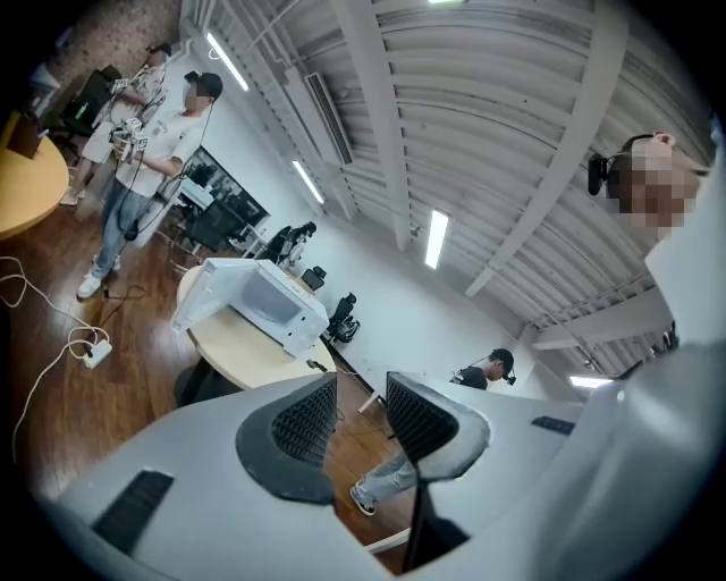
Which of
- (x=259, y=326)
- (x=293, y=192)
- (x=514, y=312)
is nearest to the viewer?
(x=259, y=326)

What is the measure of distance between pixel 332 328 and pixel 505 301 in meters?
3.403

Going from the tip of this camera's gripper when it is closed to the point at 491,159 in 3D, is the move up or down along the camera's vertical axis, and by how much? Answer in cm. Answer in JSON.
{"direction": "up", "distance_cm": 135.2}

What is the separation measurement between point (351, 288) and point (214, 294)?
340.1cm

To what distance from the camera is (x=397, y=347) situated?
3216mm

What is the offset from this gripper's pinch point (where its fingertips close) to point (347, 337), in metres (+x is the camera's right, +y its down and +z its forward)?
(-0.302, 0.835, 3.028)

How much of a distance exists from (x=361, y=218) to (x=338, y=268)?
1543 millimetres

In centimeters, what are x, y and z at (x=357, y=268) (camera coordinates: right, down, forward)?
(-12.9, -51.1, 399.3)

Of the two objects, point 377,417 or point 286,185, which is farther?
point 286,185

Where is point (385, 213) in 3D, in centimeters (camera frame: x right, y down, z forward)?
(48.3, -170.1, 362.5)

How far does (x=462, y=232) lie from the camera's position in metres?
2.365

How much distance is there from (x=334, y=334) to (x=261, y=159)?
4358 millimetres

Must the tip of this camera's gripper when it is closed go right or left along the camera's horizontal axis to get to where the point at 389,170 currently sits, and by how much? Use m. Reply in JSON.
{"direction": "right", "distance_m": 0.346}

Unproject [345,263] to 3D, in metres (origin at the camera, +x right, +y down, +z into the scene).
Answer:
(-0.436, -0.639, 4.116)

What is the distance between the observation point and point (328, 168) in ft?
10.031

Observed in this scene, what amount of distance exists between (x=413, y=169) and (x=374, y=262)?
2172mm

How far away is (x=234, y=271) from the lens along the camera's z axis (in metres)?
0.497

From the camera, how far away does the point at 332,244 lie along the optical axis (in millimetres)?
4405

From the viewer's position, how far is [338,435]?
1.491 m

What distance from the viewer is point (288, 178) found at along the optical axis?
391.5cm

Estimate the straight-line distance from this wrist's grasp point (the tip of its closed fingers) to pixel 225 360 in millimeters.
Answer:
591

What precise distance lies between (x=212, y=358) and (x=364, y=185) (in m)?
3.716

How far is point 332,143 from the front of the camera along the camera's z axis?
2137mm

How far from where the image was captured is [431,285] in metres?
3.414

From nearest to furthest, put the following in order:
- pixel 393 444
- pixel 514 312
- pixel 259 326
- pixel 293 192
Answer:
pixel 259 326, pixel 393 444, pixel 514 312, pixel 293 192

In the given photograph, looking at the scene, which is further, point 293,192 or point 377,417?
point 293,192

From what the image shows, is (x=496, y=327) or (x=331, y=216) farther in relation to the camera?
(x=331, y=216)
